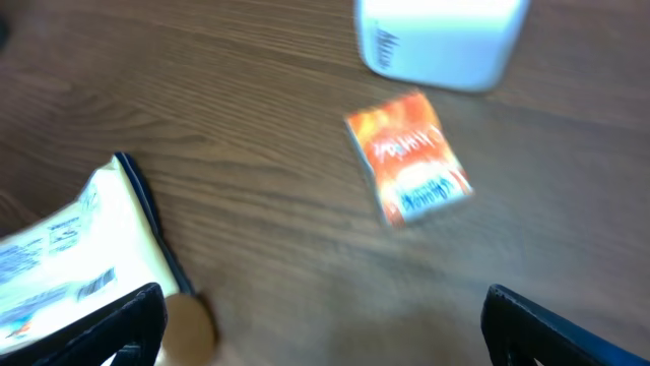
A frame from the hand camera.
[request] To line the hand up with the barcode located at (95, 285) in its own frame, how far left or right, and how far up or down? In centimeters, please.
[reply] 14.8 left and 7.9 down
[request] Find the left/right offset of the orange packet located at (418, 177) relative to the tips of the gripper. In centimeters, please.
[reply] 5.4 right
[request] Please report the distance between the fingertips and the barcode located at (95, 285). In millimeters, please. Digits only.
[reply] 191
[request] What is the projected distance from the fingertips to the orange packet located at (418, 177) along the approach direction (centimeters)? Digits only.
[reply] 9.8
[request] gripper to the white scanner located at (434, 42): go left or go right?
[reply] right
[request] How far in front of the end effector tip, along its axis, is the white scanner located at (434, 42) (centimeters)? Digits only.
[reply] 14.3
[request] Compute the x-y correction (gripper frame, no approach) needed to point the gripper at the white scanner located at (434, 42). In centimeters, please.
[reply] 6.7 right and 6.5 up
